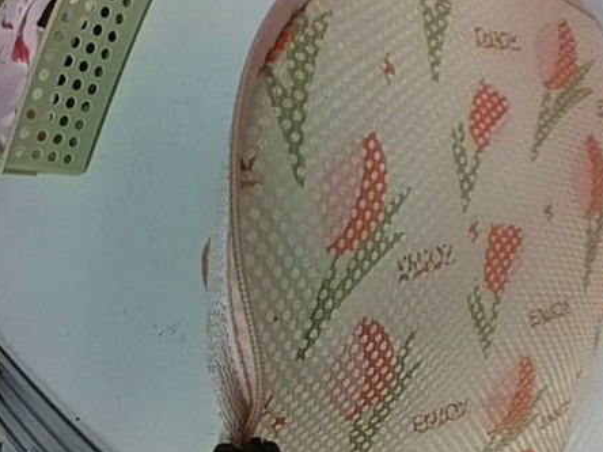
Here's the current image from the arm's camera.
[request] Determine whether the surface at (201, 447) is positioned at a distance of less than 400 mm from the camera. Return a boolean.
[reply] true
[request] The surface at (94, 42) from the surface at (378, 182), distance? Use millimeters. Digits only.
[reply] 283
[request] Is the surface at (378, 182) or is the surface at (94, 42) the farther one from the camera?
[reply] surface at (94, 42)
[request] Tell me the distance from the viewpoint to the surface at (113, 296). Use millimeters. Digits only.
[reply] 338
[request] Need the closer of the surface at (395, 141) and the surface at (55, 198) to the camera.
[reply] surface at (395, 141)
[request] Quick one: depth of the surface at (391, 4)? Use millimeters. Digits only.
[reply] 117
